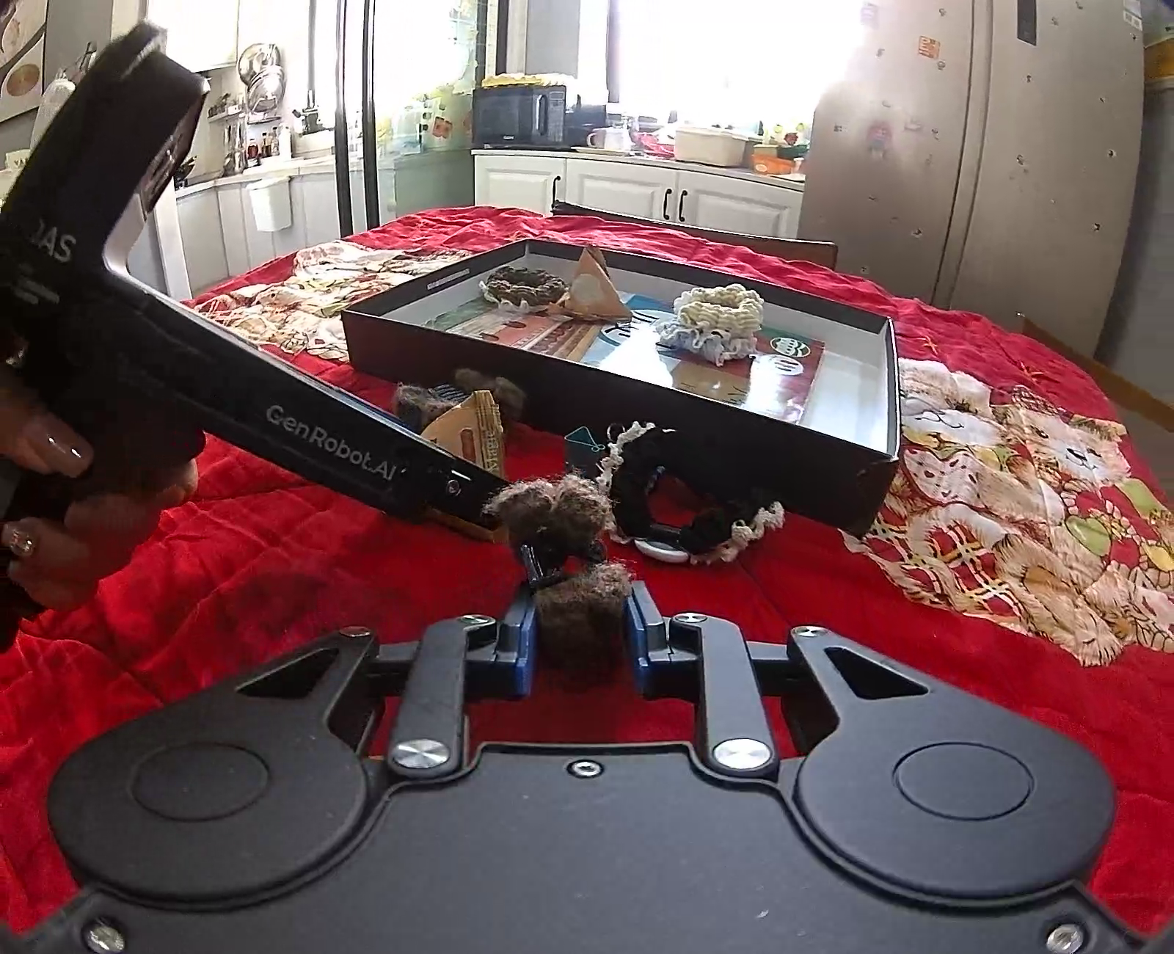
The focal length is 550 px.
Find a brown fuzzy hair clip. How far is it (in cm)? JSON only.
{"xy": [552, 525], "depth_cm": 14.2}
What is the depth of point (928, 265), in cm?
111.6
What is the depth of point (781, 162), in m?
1.595
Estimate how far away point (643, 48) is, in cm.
185.2
